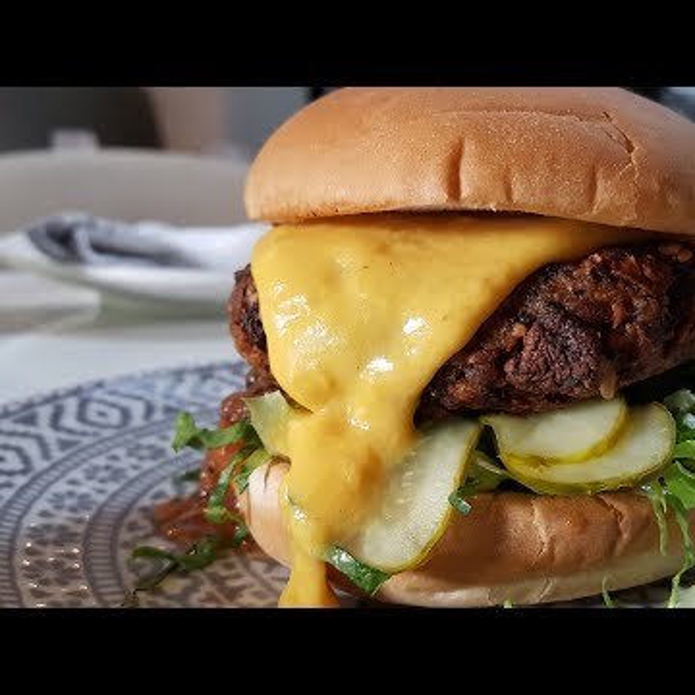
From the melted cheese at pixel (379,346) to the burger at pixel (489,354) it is 2.4 cm.
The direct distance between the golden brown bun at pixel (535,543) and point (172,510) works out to 11.2 cm.
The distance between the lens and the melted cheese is 34.2 cm.
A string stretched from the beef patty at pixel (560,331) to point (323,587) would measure 7.8 cm.
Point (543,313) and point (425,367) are 2.9 cm apart.
